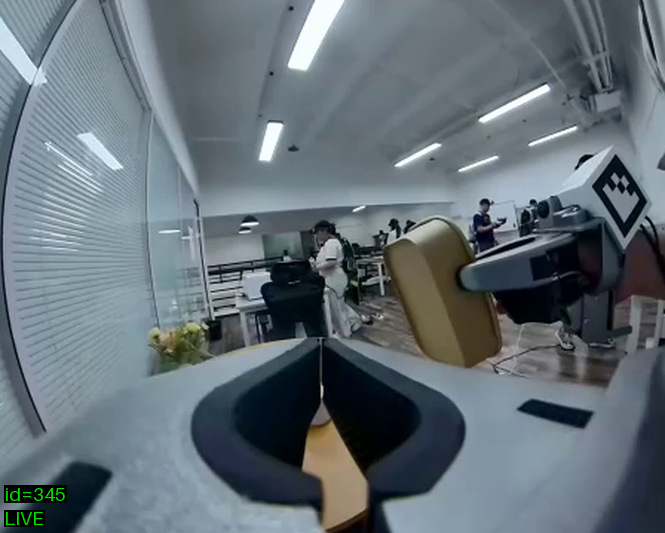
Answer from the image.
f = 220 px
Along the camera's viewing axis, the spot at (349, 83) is 2.9 metres out.
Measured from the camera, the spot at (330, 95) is 3.2 metres away.
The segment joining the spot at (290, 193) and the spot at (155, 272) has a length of 4.0 metres.
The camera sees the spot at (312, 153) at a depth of 5.0 metres.
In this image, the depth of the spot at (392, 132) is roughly 4.7 metres.
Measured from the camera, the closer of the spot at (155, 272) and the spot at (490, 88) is the spot at (155, 272).
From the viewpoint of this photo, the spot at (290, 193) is 4.9 metres away.
